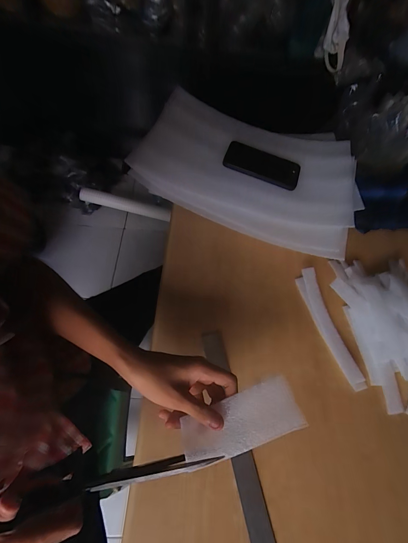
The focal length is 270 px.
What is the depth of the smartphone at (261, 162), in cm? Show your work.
Opposite edges: (226, 152), (298, 179)
Physical span parallel to the image plane ≈ 15.6 cm
Apparent span = √((298 − 226)² + (179 − 152)²) = 77 px
Depth = focal length × physical span / apparent span = 270 × 15.6 / 77 = 54.7 cm
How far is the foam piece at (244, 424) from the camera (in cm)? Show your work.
Opposite edges: (183, 448), (295, 400)
Physical span parallel to the image plane ≈ 13.2 cm
Apparent span = √((295 − 183)² + (448 − 400)²) = 122 px
Depth = focal length × physical span / apparent span = 270 × 13.2 / 122 = 29.2 cm
